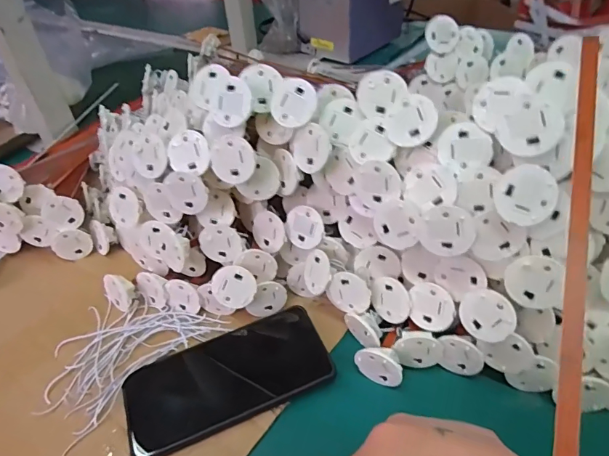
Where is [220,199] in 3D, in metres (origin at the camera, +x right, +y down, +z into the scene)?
(-0.077, -0.026, 0.405)

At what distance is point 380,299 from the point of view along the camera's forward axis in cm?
37.4

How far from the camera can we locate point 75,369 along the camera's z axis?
0.382 m

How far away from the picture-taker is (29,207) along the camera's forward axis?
0.473 metres

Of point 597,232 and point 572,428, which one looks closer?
point 572,428

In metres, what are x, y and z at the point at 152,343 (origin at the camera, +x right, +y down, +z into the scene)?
(-0.140, 0.107, 0.404)

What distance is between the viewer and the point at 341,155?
0.357m

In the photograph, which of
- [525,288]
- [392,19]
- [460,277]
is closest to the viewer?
[525,288]

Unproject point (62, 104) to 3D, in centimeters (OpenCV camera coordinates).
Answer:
(-34.1, -17.4, 61.8)

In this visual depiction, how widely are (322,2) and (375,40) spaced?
130 mm

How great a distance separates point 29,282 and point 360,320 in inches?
13.97

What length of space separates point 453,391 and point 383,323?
0.078m

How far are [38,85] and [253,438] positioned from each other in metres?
0.532

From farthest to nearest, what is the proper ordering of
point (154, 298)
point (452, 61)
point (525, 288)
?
point (452, 61)
point (154, 298)
point (525, 288)

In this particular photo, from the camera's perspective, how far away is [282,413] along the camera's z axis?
13.53 inches

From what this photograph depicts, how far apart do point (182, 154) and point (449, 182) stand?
21.6 centimetres

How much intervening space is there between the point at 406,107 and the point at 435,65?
22.3 cm

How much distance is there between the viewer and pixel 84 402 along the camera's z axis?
1.176 ft

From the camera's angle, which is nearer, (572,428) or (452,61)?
(572,428)

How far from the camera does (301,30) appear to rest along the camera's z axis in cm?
88.7

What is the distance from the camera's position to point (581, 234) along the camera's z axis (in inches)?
9.47

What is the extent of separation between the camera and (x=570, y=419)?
20.9cm

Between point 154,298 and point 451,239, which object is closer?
point 451,239
